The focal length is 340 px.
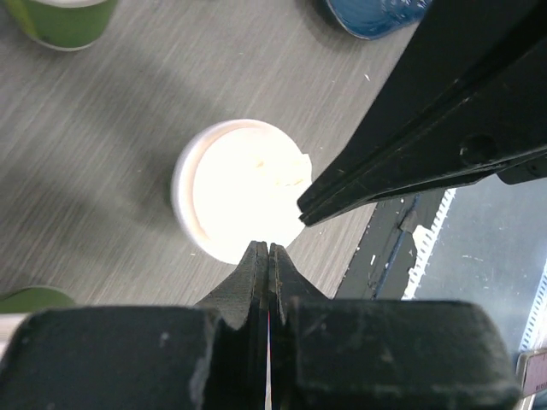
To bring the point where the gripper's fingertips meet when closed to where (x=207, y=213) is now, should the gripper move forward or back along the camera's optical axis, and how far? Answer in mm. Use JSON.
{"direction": "forward", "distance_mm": 35}

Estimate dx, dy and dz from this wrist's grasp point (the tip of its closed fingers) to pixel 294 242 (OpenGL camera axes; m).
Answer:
(0.025, -0.019, -0.206)

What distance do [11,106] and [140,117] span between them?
8.5 centimetres

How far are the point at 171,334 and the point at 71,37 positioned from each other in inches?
9.97

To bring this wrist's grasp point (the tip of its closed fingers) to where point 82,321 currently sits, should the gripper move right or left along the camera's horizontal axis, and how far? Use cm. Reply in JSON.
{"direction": "left", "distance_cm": 1.6}

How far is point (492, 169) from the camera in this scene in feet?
0.41

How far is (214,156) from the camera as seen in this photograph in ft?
0.60

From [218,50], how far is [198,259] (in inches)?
7.50

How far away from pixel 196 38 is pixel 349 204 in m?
0.24

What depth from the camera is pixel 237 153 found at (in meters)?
0.19

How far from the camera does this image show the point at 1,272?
23.3 centimetres

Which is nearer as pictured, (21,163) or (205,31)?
(21,163)

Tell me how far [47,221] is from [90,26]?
140 mm

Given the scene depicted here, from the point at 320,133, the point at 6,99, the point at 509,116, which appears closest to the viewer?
the point at 509,116

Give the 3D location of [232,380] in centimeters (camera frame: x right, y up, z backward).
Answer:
(-0.6, -2.7, -5.2)

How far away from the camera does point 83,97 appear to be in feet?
0.83

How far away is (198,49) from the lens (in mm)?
295

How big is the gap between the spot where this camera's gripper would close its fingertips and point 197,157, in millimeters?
66

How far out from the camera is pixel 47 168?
24.3 centimetres

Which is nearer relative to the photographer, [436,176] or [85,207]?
[436,176]

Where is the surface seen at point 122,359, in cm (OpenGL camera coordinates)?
(-1.4, -1.4, -3.1)

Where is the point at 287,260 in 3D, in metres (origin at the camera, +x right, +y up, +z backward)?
(0.005, -0.019, -0.118)

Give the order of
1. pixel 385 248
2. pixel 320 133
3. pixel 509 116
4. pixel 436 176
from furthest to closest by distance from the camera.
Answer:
pixel 385 248
pixel 320 133
pixel 436 176
pixel 509 116

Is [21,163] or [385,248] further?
[385,248]

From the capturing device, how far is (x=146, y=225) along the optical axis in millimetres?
280

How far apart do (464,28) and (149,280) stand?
0.28 metres

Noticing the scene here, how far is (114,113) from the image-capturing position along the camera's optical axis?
264 millimetres
